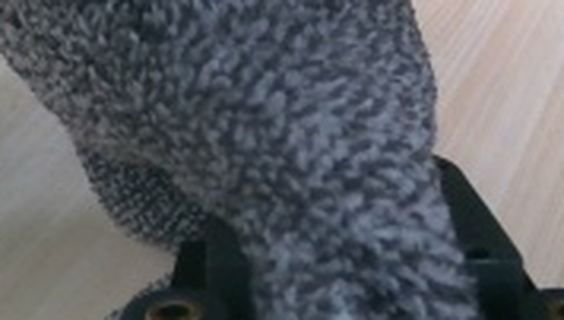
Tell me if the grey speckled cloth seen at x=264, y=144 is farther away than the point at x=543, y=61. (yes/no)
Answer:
no
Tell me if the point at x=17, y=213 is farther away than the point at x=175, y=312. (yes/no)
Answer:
yes
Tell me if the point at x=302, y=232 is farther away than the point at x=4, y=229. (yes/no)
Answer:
no
